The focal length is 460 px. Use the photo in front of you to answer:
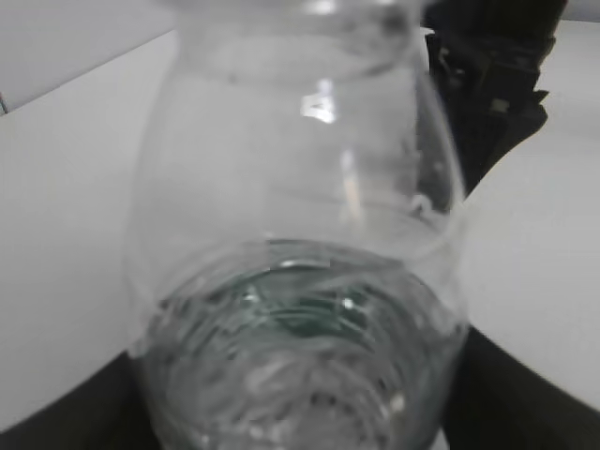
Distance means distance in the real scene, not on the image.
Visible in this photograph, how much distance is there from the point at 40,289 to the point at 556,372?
0.231 metres

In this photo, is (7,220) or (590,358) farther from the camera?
(7,220)

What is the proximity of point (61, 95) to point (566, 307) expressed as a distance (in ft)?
1.381

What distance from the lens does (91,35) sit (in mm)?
462

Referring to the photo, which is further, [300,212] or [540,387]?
[300,212]

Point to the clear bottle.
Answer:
(300, 254)

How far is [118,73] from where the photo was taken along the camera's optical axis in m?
0.449

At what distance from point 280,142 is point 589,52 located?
0.316m

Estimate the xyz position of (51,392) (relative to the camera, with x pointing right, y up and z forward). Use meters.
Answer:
(-0.097, -0.072, 0.182)

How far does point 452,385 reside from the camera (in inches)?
4.08

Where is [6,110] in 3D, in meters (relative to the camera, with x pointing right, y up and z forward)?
(-0.254, 0.086, 0.402)

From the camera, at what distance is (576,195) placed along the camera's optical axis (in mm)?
262

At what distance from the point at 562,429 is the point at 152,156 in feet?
0.984

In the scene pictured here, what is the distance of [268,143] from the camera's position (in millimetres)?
332

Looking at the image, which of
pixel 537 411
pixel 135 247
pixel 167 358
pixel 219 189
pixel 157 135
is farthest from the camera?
pixel 157 135

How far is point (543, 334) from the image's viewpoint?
19.0 centimetres

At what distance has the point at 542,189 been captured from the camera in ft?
0.873

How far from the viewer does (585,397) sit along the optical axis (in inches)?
6.57
